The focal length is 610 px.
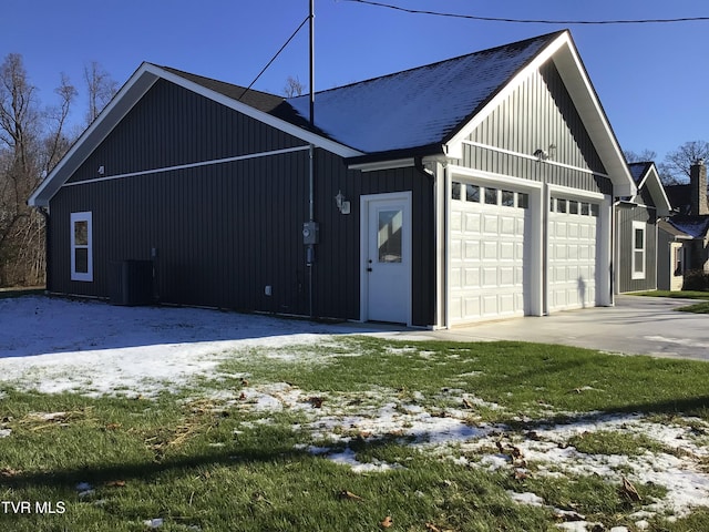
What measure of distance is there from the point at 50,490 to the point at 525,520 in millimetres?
2388

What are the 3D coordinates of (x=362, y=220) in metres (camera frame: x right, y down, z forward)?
(0.14, -0.76, 10.12)

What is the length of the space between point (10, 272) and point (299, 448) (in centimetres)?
2379

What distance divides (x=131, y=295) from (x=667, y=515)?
12219 millimetres

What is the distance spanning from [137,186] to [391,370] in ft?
35.1

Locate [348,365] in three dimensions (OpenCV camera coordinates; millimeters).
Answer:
(-64, 1045, 6457)

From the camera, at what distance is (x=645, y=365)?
653 cm

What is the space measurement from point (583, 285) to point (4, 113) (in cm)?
2904

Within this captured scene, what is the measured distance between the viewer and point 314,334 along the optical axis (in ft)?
29.0

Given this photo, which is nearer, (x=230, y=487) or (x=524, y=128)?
(x=230, y=487)

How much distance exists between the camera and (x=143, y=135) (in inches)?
578

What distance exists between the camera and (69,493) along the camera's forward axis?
3.14 m

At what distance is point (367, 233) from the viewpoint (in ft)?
33.3

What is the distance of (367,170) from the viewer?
10.0 m

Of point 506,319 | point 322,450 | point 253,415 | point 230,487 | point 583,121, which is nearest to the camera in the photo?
point 230,487

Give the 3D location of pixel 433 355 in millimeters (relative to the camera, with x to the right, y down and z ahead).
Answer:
(928, 1045, 7176)

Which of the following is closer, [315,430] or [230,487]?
[230,487]

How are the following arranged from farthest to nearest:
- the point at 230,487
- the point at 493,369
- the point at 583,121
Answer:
the point at 583,121
the point at 493,369
the point at 230,487

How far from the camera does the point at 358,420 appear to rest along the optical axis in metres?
4.45

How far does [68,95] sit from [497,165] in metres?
30.5

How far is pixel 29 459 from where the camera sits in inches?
142

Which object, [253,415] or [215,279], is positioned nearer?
[253,415]

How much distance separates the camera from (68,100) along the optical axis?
33844 millimetres
